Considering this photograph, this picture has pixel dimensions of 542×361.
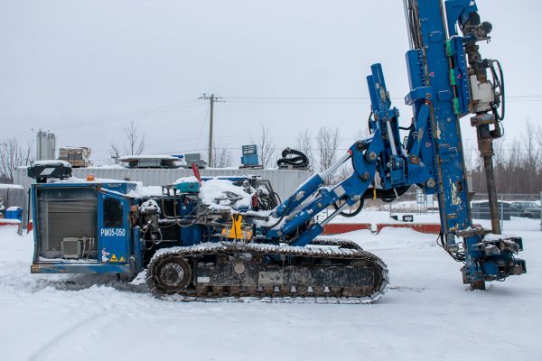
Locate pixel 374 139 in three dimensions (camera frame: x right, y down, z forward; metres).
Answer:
(1.62, -0.64, 7.11)

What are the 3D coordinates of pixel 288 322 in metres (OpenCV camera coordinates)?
(0.21, 1.68, 5.36)

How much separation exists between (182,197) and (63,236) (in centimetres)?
194

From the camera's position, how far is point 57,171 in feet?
23.5

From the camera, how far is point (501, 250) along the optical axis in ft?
21.8

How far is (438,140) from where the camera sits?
7.02 metres

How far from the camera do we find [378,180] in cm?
734

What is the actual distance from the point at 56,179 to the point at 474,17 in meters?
7.06

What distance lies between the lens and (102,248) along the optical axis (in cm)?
694

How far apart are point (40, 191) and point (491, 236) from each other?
6.97m

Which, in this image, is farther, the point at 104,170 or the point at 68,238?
the point at 104,170

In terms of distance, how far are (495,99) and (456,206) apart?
1.74 m

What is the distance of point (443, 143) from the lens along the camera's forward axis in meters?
7.00

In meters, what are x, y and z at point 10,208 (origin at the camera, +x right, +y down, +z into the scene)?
(-10.40, 1.14, 18.09)

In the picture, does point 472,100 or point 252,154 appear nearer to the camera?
point 472,100

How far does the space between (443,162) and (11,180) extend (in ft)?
157

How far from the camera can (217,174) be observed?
1916cm

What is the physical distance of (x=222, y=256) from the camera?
6.63 m

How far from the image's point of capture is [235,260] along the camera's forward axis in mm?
6574

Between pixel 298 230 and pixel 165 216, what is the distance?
217cm

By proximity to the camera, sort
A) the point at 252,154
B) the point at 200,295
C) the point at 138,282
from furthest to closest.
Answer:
the point at 252,154
the point at 138,282
the point at 200,295

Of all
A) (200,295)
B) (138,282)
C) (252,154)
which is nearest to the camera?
(200,295)

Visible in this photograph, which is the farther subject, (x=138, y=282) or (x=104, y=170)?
(x=104, y=170)
